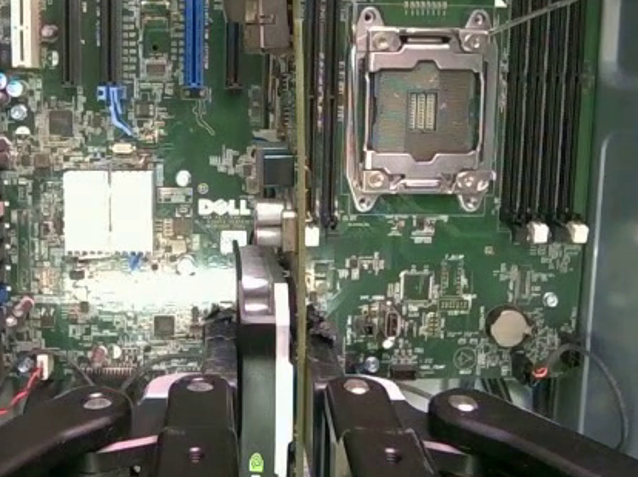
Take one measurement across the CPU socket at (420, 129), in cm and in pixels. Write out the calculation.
Actual size: about 8.3 cm
Edges: (419, 193), (423, 28)
Apparent size = sqrt((423 - 419)^2 + (193 - 28)^2) = 165 px
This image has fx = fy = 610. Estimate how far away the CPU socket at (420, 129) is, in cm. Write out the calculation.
Distance from the camera = focal length * actual size / apparent size = 610 * 8.3 / 165 = 30.7 cm
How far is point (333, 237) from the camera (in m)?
0.314
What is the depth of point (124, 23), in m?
0.300
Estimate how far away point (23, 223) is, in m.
0.309
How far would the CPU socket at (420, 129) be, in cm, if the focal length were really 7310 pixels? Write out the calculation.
Distance from the camera = focal length * actual size / apparent size = 7310 * 8.3 / 165 = 367.7 cm
